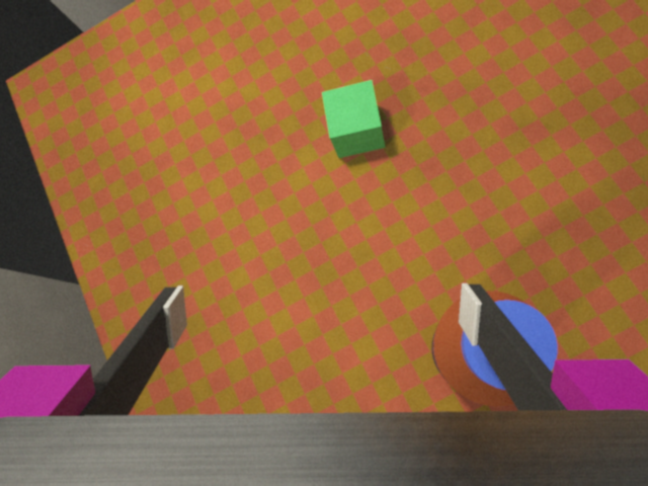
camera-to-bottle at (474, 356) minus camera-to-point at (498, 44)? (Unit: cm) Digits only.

-18.6

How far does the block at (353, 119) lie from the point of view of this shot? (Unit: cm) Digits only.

32.4

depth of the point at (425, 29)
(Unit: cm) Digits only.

36.6

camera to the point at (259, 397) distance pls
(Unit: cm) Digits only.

33.0

